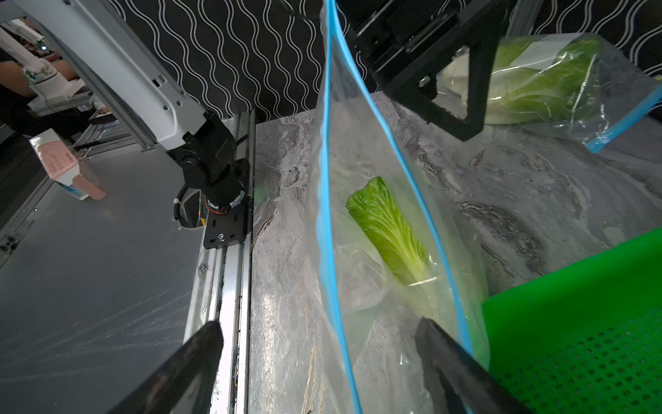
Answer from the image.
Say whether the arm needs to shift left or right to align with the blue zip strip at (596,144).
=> right
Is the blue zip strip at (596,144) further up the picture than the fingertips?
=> yes
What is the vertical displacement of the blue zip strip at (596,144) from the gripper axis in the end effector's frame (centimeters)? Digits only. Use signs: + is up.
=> 1.5
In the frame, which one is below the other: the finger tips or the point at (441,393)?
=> the point at (441,393)
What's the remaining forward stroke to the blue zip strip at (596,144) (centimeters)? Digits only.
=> 24.9
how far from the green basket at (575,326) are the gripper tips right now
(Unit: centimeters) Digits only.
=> 30.7
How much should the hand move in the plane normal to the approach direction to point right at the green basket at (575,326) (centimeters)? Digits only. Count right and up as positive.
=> [26.2, -12.6]
